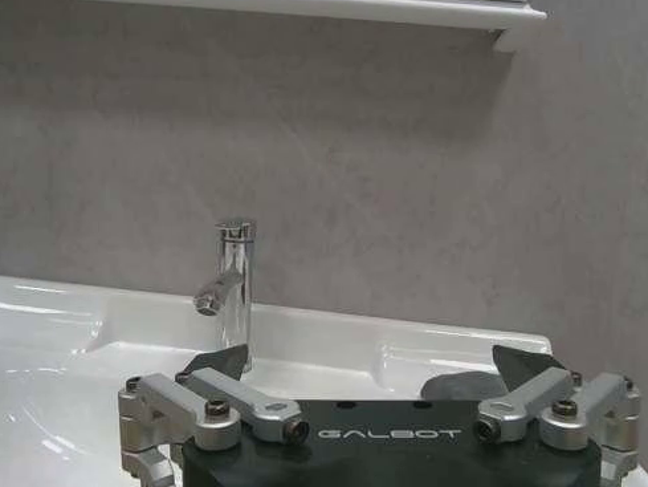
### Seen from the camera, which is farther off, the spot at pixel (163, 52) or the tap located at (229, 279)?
spot at pixel (163, 52)

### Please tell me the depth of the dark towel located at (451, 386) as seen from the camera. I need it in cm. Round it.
57

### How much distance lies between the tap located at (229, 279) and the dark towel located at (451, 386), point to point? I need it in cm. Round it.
28

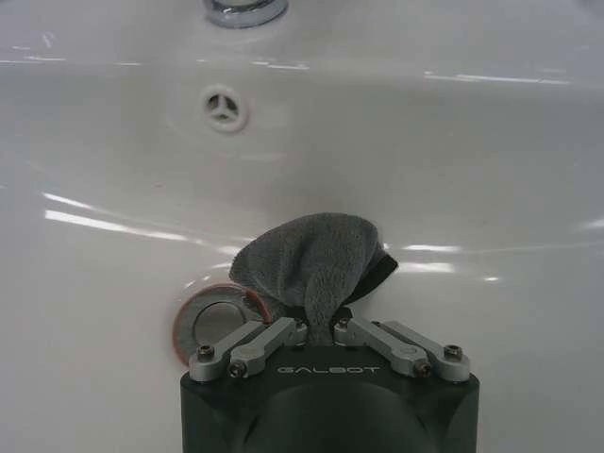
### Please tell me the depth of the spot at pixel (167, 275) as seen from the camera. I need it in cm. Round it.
26

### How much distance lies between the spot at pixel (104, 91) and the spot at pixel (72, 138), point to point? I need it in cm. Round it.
5

